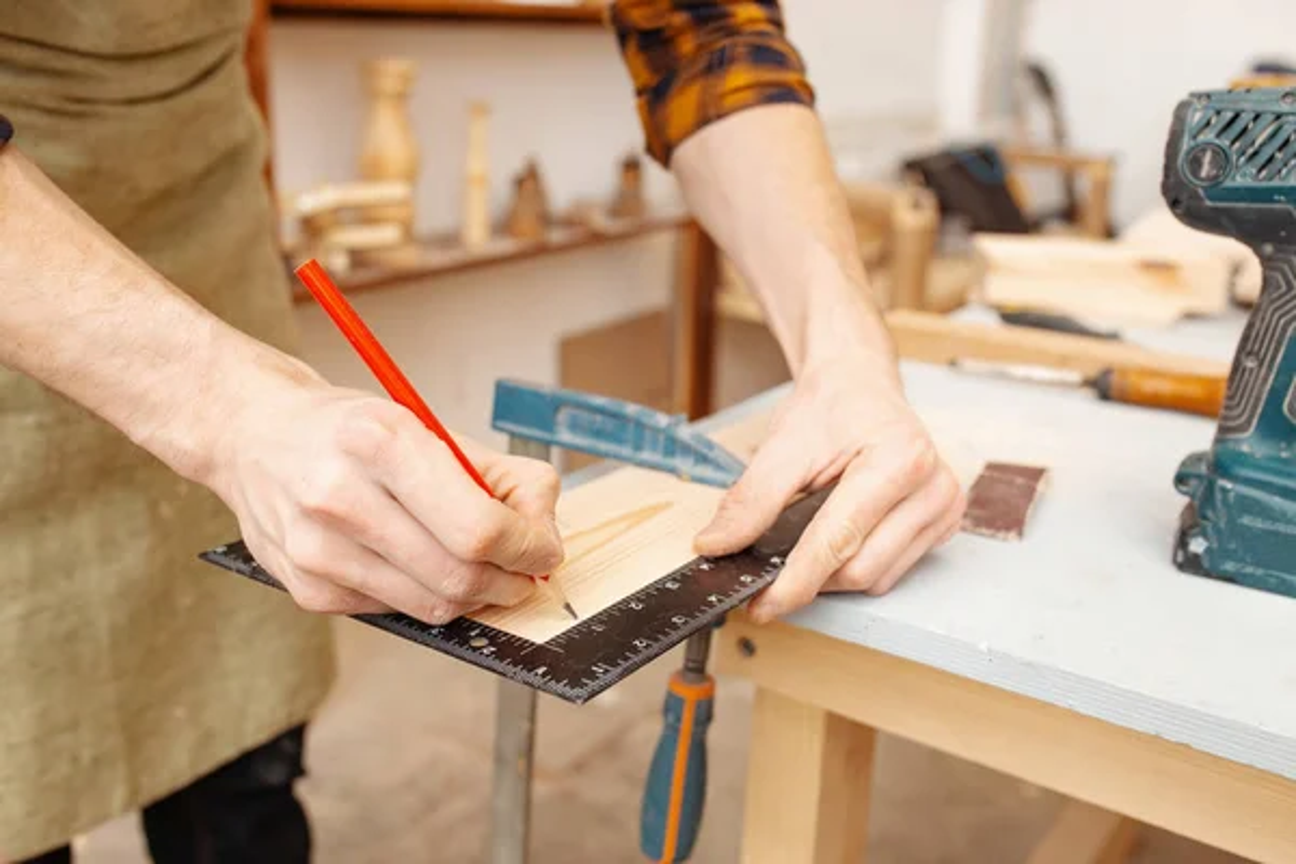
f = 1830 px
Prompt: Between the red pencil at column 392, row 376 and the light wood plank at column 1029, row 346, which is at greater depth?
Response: The light wood plank

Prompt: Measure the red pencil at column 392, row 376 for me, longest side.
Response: 17.4 cm

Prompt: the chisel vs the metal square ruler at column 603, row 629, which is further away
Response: The chisel

